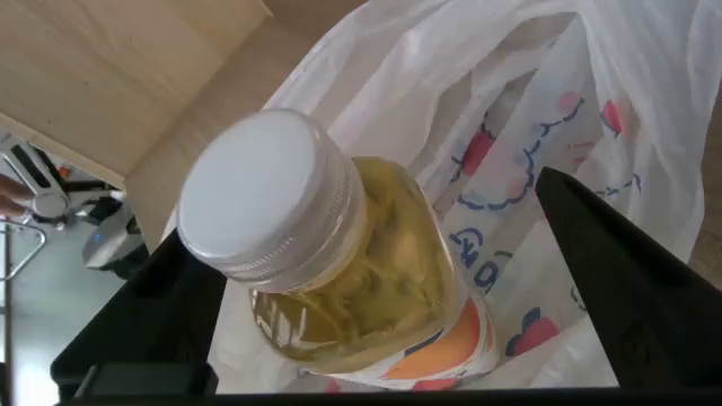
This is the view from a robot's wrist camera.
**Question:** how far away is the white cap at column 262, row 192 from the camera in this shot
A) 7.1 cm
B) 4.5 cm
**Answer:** A)

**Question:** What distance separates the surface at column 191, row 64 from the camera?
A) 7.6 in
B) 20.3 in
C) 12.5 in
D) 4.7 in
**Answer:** B)

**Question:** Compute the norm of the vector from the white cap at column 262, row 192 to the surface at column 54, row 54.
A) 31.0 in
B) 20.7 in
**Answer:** B)

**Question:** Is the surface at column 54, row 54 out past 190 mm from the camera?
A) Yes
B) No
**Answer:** A)

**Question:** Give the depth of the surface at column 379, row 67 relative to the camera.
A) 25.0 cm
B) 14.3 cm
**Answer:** A)

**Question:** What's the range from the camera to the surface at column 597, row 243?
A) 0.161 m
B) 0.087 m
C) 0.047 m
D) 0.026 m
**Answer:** B)

